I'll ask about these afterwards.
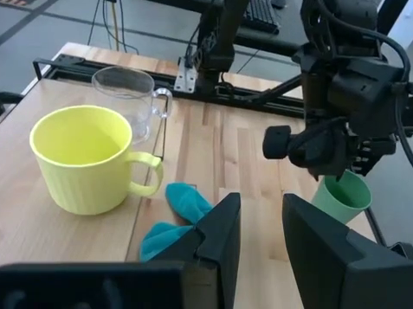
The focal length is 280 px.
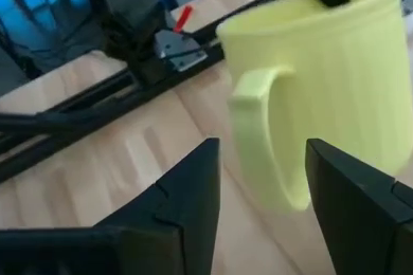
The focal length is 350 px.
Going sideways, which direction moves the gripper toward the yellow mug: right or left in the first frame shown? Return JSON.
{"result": "left"}
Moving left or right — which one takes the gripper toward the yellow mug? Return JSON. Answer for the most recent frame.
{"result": "right"}
